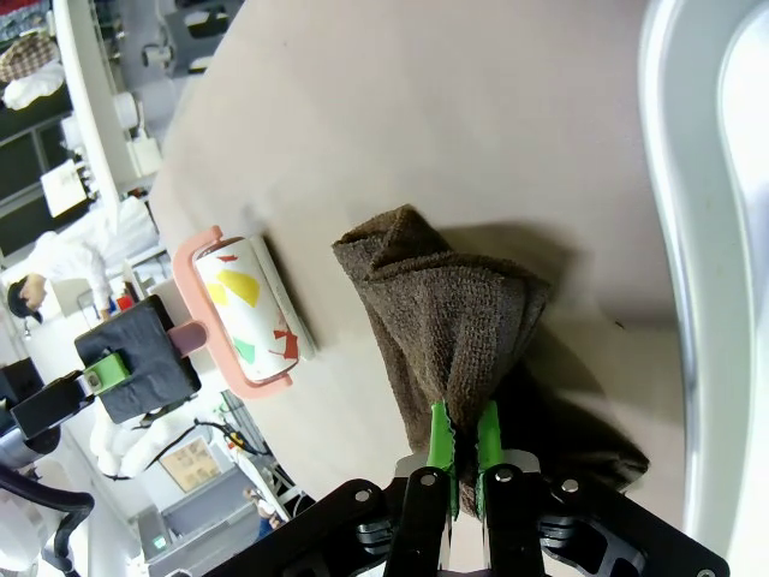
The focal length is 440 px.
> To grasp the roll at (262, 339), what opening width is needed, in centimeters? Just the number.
4.2
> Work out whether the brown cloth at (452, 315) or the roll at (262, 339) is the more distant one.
roll
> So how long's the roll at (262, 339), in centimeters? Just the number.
10.1
